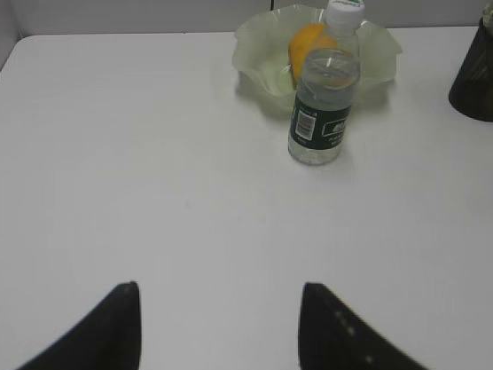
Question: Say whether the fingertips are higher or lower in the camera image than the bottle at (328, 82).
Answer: lower

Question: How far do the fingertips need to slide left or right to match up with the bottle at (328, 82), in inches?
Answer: right 4.2 inches

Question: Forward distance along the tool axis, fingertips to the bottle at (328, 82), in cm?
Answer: 32.5 centimetres

